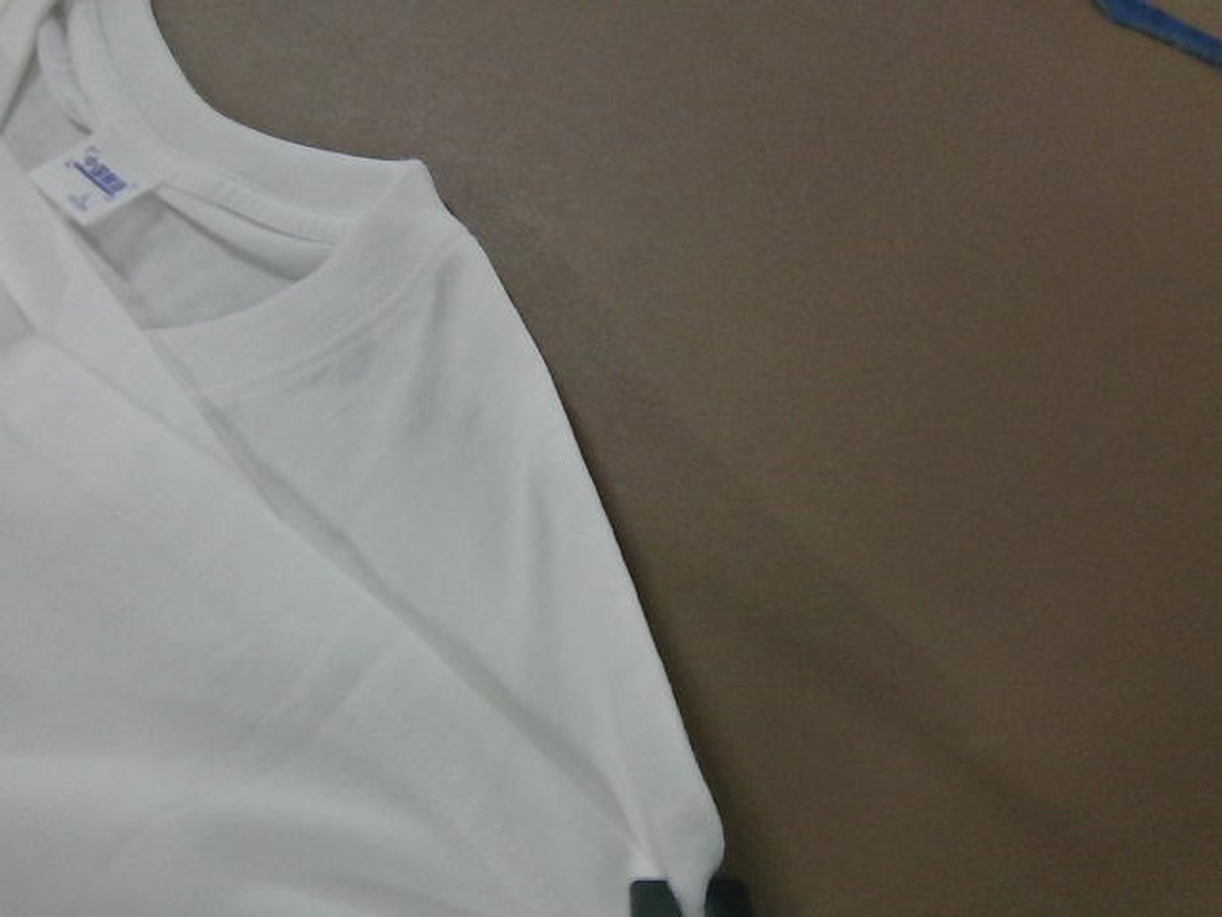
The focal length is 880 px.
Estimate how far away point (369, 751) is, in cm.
19.4
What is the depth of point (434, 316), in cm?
22.9
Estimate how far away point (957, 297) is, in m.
0.211
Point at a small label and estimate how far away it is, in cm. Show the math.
Position in the image: (96, 176)
Opposite edges: (53, 201), (131, 156)
Size in the image = √((131 − 53)² + (201 − 156)²) = 90 px
True size ≈ 2.7 cm
Distance = focal length × true size / size in the image = 880 × 2.7 / 90 = 26.4 cm
